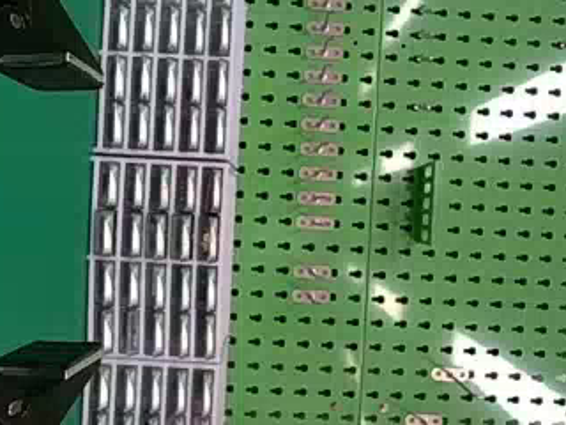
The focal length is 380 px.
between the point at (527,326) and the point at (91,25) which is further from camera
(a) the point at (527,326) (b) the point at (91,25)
a
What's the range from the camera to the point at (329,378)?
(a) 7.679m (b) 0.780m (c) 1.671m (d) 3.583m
b
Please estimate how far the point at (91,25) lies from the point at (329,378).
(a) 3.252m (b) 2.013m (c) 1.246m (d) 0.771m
d
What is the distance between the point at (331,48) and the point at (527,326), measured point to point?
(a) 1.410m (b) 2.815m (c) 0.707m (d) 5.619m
c
